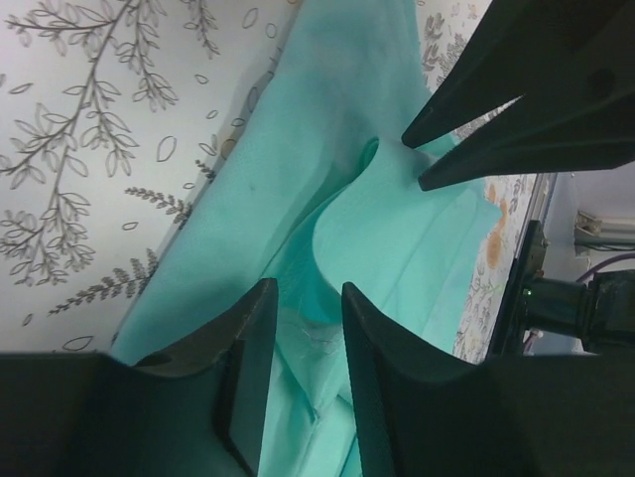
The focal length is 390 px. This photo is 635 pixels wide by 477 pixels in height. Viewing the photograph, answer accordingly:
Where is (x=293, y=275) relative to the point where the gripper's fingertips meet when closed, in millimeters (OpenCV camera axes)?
(-6, -4, 14)

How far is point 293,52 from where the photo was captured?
162mm

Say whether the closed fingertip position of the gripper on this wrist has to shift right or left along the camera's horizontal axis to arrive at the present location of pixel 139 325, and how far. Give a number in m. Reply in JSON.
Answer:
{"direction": "left", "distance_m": 0.057}

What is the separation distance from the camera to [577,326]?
411 millimetres

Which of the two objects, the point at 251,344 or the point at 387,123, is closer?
the point at 251,344

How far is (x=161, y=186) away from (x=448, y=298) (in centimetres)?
24.0

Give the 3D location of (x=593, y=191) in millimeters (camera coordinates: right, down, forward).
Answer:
(489, -87, 661)

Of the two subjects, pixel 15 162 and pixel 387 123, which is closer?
pixel 15 162

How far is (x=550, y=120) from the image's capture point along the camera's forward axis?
0.398 feet

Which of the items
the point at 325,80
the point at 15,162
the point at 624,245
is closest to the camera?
the point at 15,162

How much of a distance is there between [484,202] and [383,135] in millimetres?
145

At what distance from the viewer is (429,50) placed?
0.863 ft

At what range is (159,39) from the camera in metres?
0.131

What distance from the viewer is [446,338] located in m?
0.302

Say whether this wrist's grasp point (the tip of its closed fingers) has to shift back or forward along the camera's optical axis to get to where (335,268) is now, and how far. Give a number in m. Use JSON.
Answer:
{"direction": "forward", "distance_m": 0.022}

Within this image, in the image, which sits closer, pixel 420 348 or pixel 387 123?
pixel 420 348

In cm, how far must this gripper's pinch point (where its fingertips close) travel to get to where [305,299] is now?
1.4

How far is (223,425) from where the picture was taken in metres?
0.062

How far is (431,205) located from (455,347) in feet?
0.595

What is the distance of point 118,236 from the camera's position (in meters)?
0.127

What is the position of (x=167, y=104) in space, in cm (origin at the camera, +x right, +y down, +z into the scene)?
(-5.0, -4.8, 13.5)

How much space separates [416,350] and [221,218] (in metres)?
0.090

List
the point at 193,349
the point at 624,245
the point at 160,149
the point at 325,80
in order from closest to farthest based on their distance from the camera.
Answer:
the point at 193,349 < the point at 160,149 < the point at 325,80 < the point at 624,245

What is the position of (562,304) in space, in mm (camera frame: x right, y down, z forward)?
(278, 69, 425)

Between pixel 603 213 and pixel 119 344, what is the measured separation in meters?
0.823

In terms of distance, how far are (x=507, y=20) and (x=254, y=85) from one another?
0.095 meters

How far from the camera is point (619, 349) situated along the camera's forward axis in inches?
14.82
